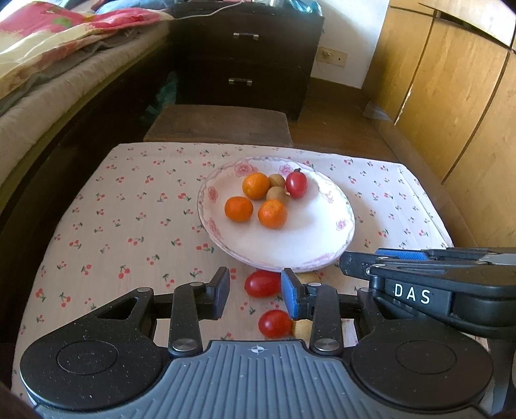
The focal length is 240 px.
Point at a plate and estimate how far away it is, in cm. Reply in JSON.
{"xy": [322, 238], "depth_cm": 28.1}
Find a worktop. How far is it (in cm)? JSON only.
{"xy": [113, 226], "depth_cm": 25.9}
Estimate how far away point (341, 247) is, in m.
0.246
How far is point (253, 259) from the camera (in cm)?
24.1
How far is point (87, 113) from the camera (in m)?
0.324
